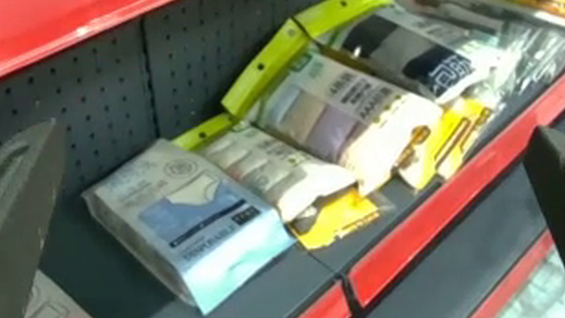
- the spot at 157,252-to-spot at 275,98 depth gap: 0.194 meters
- farther item, the spot at 319,291 vs the spot at 276,142: the spot at 276,142
- 3D dist the spot at 127,140 to the spot at 553,283: 0.919 meters
- nearest pick (the spot at 553,283, the spot at 127,140): the spot at 127,140
